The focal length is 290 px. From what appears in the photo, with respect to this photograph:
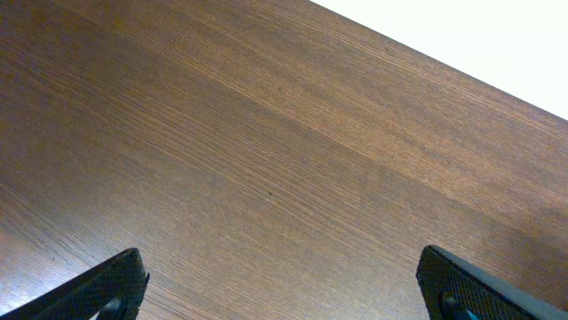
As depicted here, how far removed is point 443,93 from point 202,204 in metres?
0.326

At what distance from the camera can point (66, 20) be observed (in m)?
0.371

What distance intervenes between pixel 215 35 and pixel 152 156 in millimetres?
173

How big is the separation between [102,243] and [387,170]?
0.353 metres

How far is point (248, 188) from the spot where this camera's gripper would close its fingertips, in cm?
25.6

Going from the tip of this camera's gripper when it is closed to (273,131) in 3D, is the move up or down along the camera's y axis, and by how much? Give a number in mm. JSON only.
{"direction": "up", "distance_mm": 70}

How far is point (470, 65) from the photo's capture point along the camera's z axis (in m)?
0.351

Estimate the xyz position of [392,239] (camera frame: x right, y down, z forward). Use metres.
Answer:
(0.128, 0.094, 0.341)

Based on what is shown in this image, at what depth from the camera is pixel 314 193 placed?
348 millimetres

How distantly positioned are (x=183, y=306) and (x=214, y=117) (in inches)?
8.89

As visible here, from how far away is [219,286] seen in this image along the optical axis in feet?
1.102

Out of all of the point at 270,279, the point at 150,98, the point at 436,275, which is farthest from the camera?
the point at 150,98

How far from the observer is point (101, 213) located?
0.345 metres

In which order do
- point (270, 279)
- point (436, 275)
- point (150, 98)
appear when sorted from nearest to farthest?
point (436, 275), point (270, 279), point (150, 98)

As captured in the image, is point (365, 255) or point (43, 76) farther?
point (43, 76)

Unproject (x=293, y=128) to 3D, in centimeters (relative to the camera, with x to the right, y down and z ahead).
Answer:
(1.0, -3.9, 35.6)

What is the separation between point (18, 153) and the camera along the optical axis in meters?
0.353

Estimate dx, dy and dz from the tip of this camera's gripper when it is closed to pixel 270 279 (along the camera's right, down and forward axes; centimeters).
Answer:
(-1.6, 10.5, 24.1)

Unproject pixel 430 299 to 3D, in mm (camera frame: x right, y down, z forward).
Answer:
(46, 43, 89)

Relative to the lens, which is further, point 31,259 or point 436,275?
point 31,259

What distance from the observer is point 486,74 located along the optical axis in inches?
13.79

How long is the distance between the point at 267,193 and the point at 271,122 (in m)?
0.087

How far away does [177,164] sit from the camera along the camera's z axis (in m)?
0.350

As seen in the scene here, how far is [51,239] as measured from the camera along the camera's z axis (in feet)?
1.123

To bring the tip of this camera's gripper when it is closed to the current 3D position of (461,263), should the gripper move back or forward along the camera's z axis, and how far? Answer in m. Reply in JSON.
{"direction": "back", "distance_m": 0.017}

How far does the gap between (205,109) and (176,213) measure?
0.131 metres

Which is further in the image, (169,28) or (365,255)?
(169,28)
